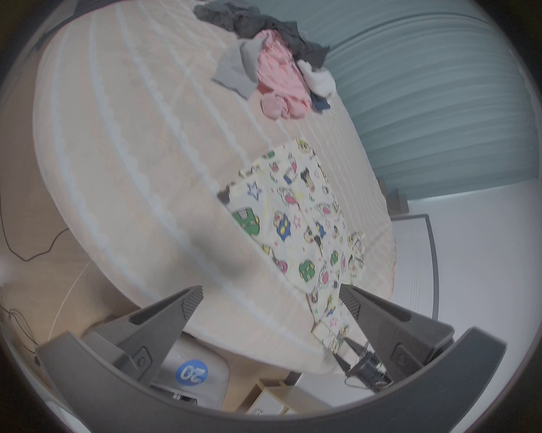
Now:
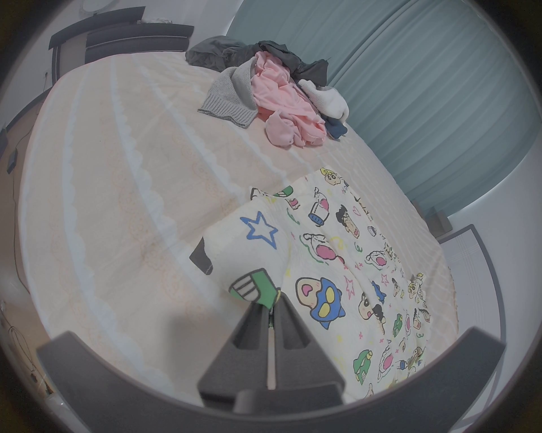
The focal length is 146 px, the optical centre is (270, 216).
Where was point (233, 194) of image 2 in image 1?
[238, 153]
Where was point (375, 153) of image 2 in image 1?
[357, 127]
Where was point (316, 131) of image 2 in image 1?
[301, 108]
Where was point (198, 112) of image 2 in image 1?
[211, 81]
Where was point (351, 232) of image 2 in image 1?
[309, 187]
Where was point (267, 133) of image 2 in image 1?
[262, 106]
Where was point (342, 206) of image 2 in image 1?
[306, 169]
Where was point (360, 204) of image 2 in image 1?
[321, 169]
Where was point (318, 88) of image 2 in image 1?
[313, 70]
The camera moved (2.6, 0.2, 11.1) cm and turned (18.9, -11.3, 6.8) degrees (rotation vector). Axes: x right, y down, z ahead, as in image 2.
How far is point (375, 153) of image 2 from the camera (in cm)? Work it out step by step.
Match in image 1: (357, 127)
Lens distortion: too large to triangulate
Estimated depth ≈ 110.8 cm
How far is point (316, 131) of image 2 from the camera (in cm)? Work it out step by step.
Match in image 1: (301, 108)
Lens distortion: too large to triangulate
Estimated depth ≈ 28.2 cm
